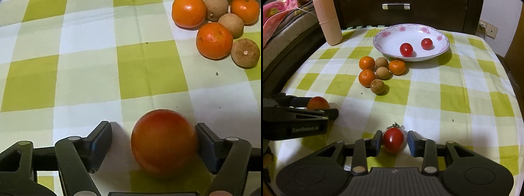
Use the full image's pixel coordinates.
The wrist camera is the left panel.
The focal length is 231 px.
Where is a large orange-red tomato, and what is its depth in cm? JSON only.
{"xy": [163, 146], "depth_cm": 11.8}
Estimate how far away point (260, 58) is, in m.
0.200
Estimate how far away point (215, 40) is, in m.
0.183
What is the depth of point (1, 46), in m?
0.205
